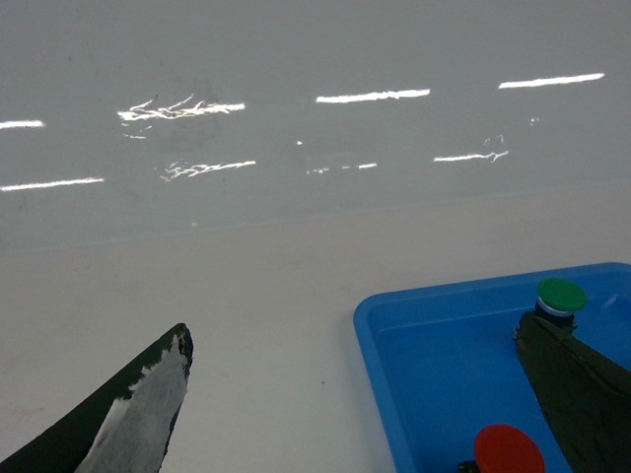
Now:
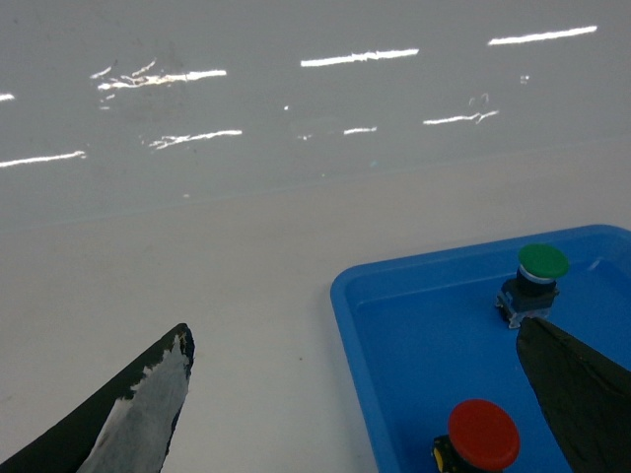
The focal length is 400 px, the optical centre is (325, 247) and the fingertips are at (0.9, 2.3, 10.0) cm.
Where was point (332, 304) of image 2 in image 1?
[355, 329]
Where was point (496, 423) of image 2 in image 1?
[521, 447]
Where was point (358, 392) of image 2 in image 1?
[382, 417]
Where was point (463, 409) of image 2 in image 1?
[488, 433]
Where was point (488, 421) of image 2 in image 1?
[514, 444]
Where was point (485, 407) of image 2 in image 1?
[510, 432]
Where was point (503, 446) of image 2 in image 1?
[529, 470]
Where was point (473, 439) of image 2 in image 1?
[500, 462]
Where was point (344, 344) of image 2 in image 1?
[367, 369]
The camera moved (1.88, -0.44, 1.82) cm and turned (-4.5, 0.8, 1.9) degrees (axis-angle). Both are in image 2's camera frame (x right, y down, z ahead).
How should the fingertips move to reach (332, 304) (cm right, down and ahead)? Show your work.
Match in image 1: (355, 329)
Lens distortion: small
Without the rotation = (355, 329) rotated by (4.5, -0.8, -1.9) degrees = (351, 296)
Disparity in x = 351 - 332 = 19 px
Pixels from centre = 351 - 325 = 26 px
Depth = (focal length × move right - pixels from centre × move ahead) / disparity = (400 × 1.88 - 26 × 1.82) / 19 = (752 - 47.32) / 19 = 704.68 / 19 = 37.1 cm
Right of the camera = (x - centre x) × depth / focal length = (332 - 325) × 37.1 / 400 = 0.6 cm
Down from the camera = (y - centre y) × depth / focal length = (304 - 247) × 37.1 / 400 = 5.3 cm
Offset = (right, down, depth) - fingertips = (0.6, 5.3, 37.1) - (0.9, 2.3, 10.0) = (-0.3, 3.0, 27.1) cm
Would closing now pinch that exact spot? no
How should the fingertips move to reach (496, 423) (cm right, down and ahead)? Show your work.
Match in image 1: (521, 447)
Lens distortion: small
Without the rotation = (521, 447) rotated by (4.5, -0.8, -1.9) degrees = (513, 402)
Disparity in y = 402 - 423 = -21 px
Pixels from centre = 402 - 247 = 155 px
Depth = (focal length × move down - pixels from centre × move ahead) / disparity = (400 × (-0.44) - 155 × 1.82) / (-21) = (-176 - 282.1) / (-21) = -458.1 / (-21) = 21.8 cm
Right of the camera = (x - centre x) × depth / focal length = (496 - 325) × 21.8 / 400 = 9.3 cm
Down from the camera = (y - centre y) × depth / focal length = (423 - 247) × 21.8 / 400 = 9.6 cm
Offset = (right, down, depth) - fingertips = (9.3, 9.6, 21.8) - (0.9, 2.3, 10.0) = (8.4, 7.3, 11.8) cm
Would closing now pinch that exact spot? no
